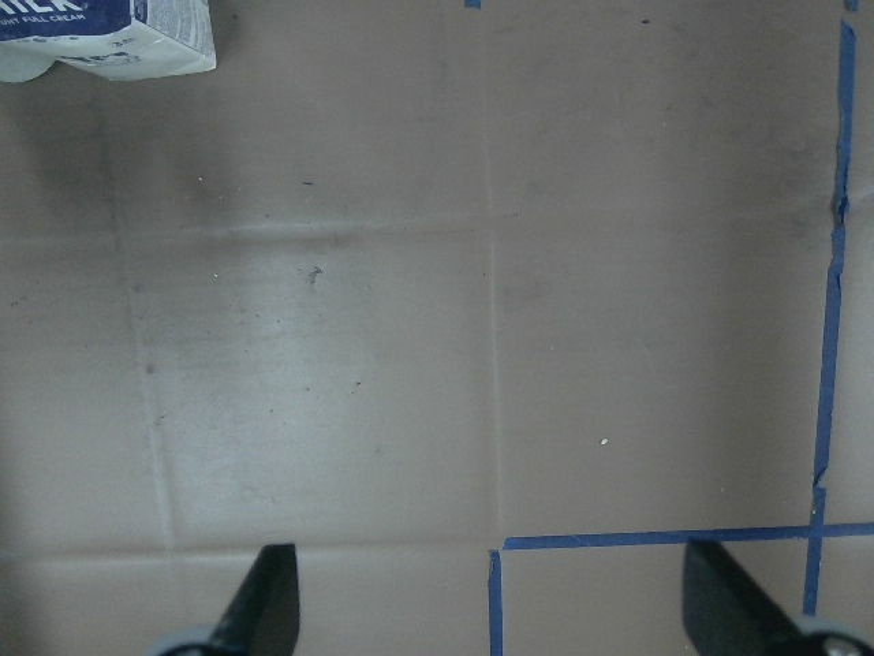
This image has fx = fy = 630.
- the milk at 109,34 offset from fingertips: 17.7cm to the left, 18.7cm up, 17.1cm forward
